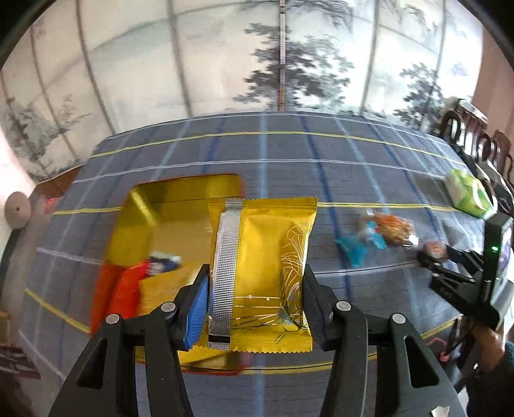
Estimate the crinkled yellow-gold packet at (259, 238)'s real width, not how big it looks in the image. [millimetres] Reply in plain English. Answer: A grasp on the crinkled yellow-gold packet at (259, 238) requires a jaw opening of about 48 mm.
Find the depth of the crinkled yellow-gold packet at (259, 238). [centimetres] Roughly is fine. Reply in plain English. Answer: Relative to the camera, the crinkled yellow-gold packet at (259, 238) sits at a depth of 11 cm.
